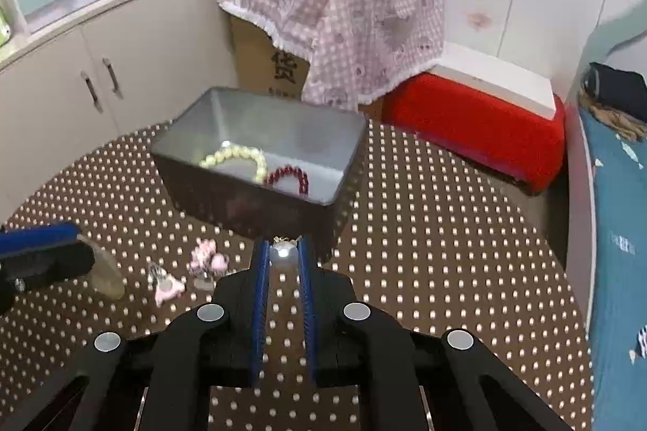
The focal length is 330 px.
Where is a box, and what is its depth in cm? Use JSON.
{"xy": [191, 127], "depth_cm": 27.4}
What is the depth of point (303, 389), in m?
0.168
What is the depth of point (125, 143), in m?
0.350
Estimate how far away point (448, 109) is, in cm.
113.3
